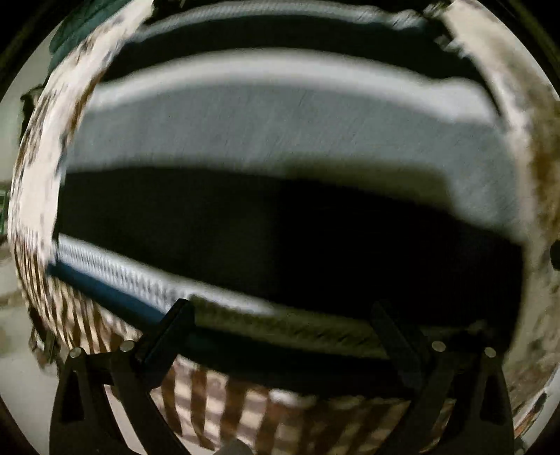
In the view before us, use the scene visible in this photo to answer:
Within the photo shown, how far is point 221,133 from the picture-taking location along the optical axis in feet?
0.349

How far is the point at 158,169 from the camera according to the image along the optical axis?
111mm

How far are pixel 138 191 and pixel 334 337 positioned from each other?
0.471ft

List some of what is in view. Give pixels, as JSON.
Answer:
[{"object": "bedspread", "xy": [38, 168]}]

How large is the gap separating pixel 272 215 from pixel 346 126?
61 millimetres

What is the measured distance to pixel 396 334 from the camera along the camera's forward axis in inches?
2.93

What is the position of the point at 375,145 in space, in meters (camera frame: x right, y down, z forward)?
(0.049, -0.047, 0.097)

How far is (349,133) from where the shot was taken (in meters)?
0.099

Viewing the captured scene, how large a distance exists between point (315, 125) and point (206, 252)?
87 mm

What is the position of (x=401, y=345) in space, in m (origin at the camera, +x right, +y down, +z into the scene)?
(0.049, 0.044, 0.069)

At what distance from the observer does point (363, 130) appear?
9.8cm

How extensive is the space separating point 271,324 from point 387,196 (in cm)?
8.8

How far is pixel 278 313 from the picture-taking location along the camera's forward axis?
0.338 feet

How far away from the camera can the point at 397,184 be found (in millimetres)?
96

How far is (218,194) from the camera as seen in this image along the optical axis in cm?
10.5

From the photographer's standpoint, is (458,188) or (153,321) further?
(153,321)
